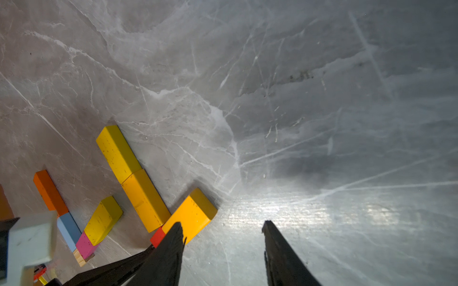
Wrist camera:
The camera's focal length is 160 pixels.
Input: Horizontal and vertical move so the jaws point at the pink block @ (85, 246)? Report lengths in m. Round it.
Output: Left by 0.23 m, then down by 0.18 m.
Input: fingertips to the pink block @ (85, 246), forward component along the approach axis only? Report lengths in m. Round it.
Output: 0.10 m.
